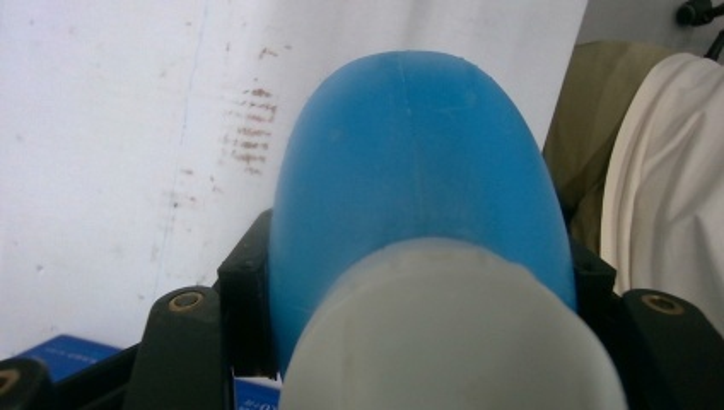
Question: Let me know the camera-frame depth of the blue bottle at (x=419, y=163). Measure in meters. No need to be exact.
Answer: 0.08 meters

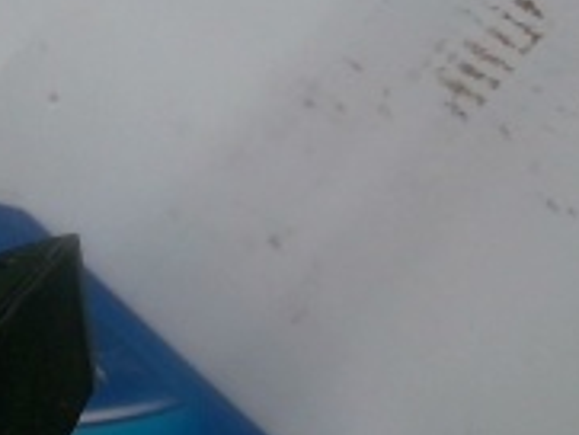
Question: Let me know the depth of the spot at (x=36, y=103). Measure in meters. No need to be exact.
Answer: 0.41 meters

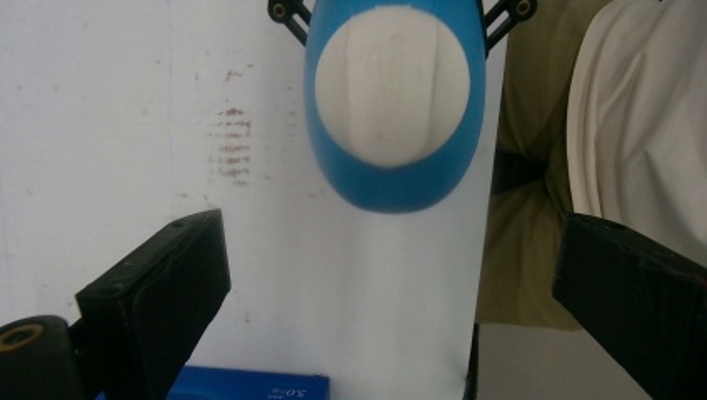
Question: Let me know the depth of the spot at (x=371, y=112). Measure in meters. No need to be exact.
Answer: 0.08 meters

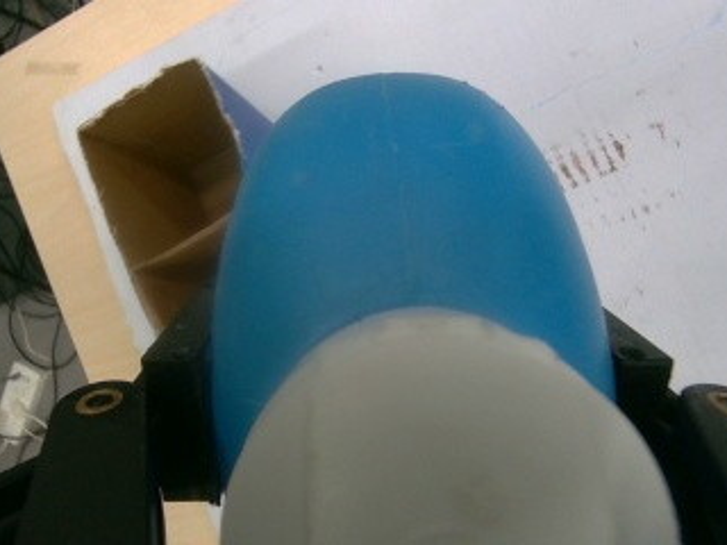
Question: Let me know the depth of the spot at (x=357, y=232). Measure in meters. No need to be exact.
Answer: 0.08 meters

